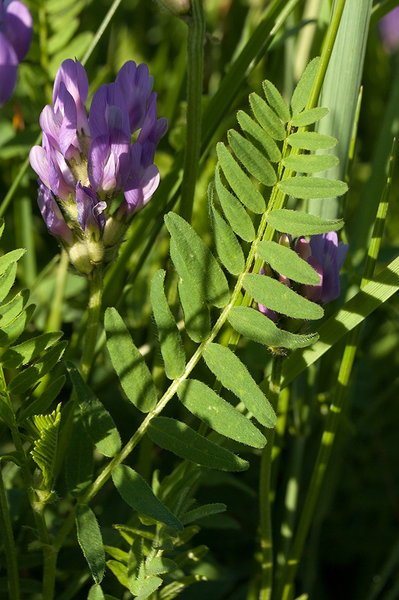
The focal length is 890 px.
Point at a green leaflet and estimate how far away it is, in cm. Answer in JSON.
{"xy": [167, 330], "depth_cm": 10.7}
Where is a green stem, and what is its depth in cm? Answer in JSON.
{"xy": [91, 321], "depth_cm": 11.5}
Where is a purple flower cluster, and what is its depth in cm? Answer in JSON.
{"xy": [96, 158], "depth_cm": 10.6}
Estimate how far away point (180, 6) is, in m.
0.12
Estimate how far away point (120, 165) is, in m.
0.11
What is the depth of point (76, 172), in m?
0.11
